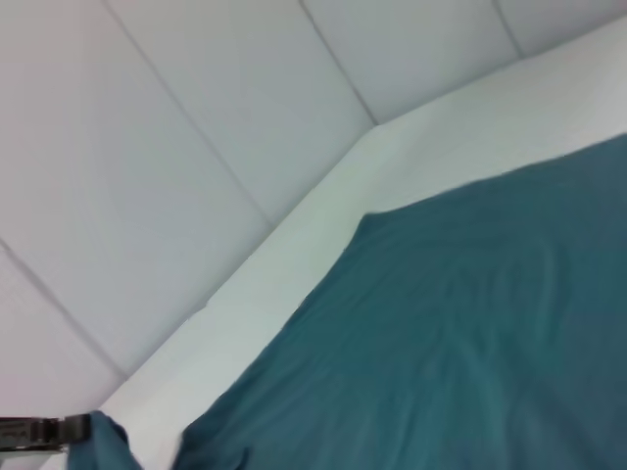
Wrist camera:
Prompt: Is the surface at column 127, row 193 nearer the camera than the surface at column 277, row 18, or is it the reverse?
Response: The surface at column 127, row 193

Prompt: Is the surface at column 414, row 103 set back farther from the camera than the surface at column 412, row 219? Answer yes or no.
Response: Yes

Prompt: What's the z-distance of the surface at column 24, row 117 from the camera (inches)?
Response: ~35.1 inches

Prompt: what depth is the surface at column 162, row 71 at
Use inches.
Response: ~40.9 inches

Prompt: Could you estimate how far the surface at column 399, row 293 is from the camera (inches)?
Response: ~23.8 inches

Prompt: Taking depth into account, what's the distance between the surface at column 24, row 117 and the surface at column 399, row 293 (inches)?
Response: ~25.1 inches

